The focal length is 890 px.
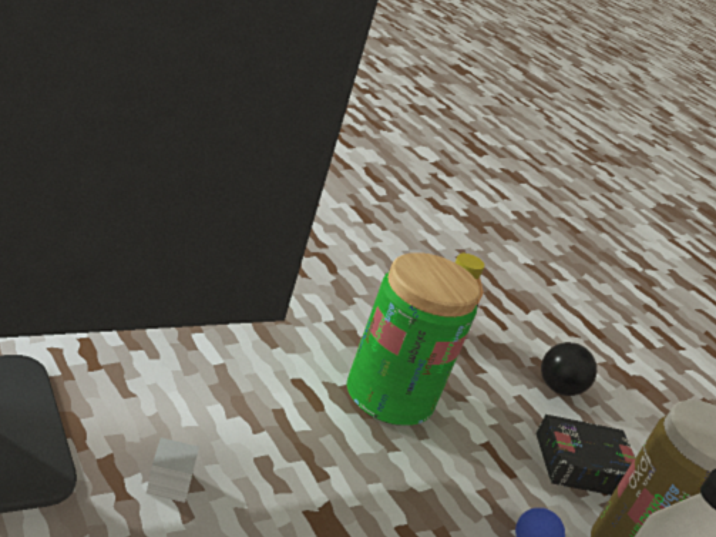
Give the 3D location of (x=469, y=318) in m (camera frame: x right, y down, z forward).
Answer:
(0.097, 0.044, 0.788)

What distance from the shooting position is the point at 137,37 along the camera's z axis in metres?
0.549

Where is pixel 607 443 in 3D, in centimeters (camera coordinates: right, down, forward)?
(23.6, 16.7, 86.1)

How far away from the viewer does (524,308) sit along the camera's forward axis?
42.97 inches

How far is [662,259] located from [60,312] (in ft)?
3.115

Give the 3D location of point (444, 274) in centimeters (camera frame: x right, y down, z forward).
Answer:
(7.7, 0.5, 80.5)

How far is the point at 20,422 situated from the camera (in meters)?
0.688

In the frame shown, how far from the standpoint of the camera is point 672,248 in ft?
4.488

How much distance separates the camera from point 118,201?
610mm

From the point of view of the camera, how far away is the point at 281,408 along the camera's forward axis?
0.809 m

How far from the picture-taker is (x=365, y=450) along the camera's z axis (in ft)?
2.603

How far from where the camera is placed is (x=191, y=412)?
0.770 meters

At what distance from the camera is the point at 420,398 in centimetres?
81.5
